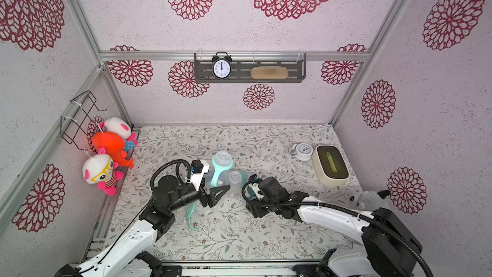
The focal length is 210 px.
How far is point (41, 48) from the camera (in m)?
0.663
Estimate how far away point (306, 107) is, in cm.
120.4
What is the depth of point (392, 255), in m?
0.423
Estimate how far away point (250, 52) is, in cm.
94.2
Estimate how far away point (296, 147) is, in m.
1.084
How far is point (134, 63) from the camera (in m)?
0.991
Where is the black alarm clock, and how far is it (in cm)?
(221, 68), 91.7 cm
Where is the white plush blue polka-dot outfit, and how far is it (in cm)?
(116, 125), 95.5 cm
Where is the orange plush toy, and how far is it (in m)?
(113, 144), 0.927 m
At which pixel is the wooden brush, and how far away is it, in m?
(256, 72), 0.922 m
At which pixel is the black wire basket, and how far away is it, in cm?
(80, 106), 79.3 cm
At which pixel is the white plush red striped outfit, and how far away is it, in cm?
(100, 167), 82.2 cm
